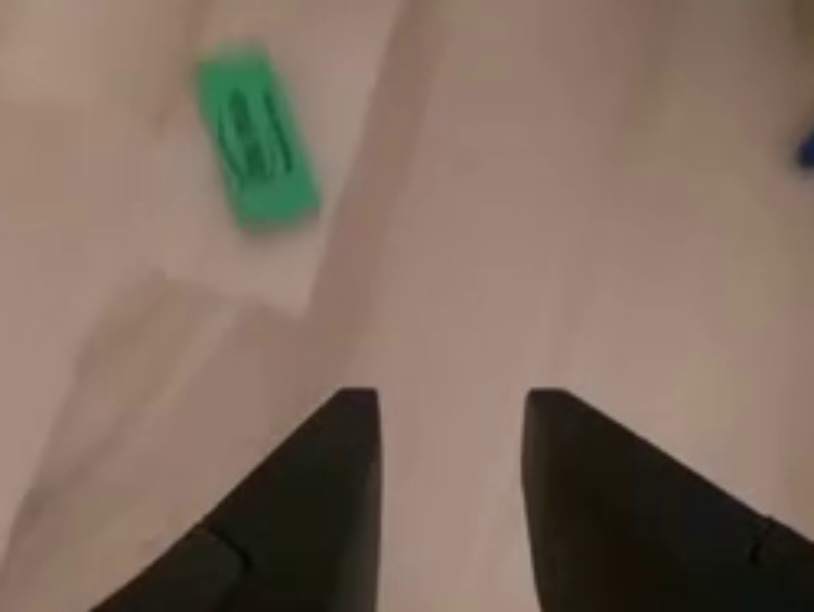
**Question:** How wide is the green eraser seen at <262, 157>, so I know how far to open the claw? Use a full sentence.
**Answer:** Width-wise, the green eraser seen at <262, 157> comes in at 2.0cm.

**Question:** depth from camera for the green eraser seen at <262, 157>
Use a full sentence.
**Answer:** Measured from the camera, the green eraser seen at <262, 157> is 25.8cm away.

